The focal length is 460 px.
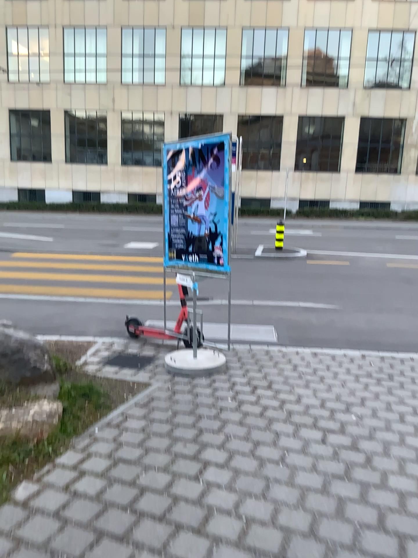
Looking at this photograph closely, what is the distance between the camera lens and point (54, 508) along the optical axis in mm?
2318

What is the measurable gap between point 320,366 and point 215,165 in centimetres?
228

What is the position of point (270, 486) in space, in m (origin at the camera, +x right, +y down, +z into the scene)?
(0.34, 1.19, 2.58)

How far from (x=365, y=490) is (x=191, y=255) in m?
2.70

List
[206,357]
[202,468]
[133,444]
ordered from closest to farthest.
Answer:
[202,468]
[133,444]
[206,357]

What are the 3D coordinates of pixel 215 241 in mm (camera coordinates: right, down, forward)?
(69, -290, 4352)

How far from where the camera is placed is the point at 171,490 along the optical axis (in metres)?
2.50

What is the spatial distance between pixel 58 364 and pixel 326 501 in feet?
7.43

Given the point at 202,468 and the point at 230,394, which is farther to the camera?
the point at 230,394

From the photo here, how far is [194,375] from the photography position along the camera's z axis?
14.2 feet

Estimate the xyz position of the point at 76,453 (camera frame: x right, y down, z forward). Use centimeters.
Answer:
(-81, 111, 286)

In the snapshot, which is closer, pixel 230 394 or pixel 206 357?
pixel 230 394

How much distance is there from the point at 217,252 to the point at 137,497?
240cm

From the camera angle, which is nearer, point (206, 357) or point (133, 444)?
point (133, 444)

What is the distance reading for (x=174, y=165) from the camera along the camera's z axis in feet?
15.3

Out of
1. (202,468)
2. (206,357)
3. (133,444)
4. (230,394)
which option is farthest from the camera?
(206,357)

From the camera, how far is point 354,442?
3.13 meters

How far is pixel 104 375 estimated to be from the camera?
4.19m

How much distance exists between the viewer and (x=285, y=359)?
496cm

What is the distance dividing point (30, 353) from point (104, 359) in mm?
1001

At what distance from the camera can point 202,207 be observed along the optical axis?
4430 millimetres

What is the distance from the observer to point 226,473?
8.82ft

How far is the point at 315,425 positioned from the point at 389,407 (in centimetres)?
75
